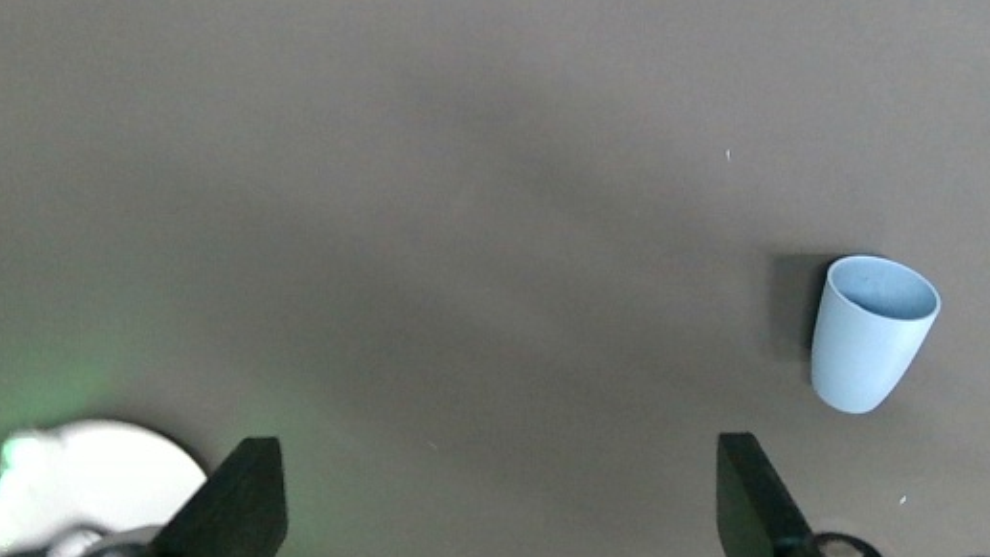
The approach-axis offset between the TCP and the cup at pixel [853, 345] is 0.365 m.
In this image, the cup at pixel [853, 345] sits on the gripper's right.
